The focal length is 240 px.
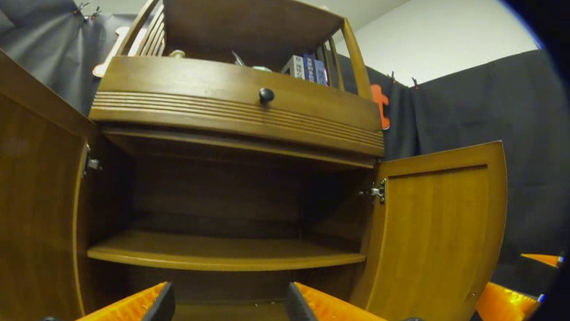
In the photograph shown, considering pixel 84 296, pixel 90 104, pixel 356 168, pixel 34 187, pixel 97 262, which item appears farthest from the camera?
pixel 90 104

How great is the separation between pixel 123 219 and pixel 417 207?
635mm

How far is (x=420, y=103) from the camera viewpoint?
978 mm

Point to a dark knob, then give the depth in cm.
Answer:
(266, 94), 35.8 cm

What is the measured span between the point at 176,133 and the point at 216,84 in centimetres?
11.4

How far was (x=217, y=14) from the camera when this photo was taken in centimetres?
59.0

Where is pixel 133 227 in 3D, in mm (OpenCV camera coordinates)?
(-402, 202, 503)

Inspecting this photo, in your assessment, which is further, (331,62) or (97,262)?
(331,62)

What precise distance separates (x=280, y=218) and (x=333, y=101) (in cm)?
41.8

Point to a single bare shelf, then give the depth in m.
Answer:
[222, 253], 0.400 m

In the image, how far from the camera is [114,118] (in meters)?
0.266

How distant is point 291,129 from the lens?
0.377 meters

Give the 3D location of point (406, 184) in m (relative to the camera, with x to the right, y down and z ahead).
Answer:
(0.223, 0.042, 0.381)

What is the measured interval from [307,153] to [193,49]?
0.675 meters

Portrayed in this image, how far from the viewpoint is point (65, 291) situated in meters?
0.150

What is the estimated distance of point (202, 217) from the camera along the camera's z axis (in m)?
0.605

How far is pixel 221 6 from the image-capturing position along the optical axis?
552mm

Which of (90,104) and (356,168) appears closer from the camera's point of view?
(356,168)

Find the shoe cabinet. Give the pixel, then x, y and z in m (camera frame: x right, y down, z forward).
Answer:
(233, 118), at (-0.076, -0.073, 0.342)

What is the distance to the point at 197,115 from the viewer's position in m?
0.321
